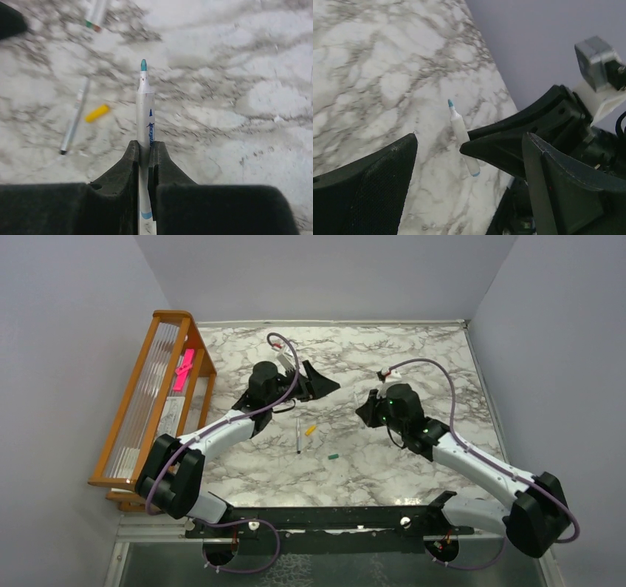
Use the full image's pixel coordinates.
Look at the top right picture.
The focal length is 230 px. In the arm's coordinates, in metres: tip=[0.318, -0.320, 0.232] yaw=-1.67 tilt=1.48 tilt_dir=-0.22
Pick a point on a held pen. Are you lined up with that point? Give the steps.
Held pen: pixel (461, 132)
Going straight down, the gripper lands at: (323, 186)
Error right in the picture ≈ 0.065 m
Error up in the picture ≈ 0.047 m
Picture right, in the arm's axes = (cos(yaw), sin(yaw)) = (cos(-1.67), sin(-1.67)) = (-0.099, -0.995)
Picture up, in the arm's axes = (-sin(yaw), cos(yaw)) = (0.995, -0.099)
Move = error right × picture right + error up × picture up = 0.065 × (-0.099, -0.995) + 0.047 × (0.995, -0.099) = (0.040, -0.069) m
Goal = tip + move = (0.318, -0.320) + (0.040, -0.069) = (0.358, -0.389) m
Length of the move = √(0.040² + (-0.069)²) = 0.080 m
Lined up (within 0.02 m)? 0.080 ≥ 0.02, so no
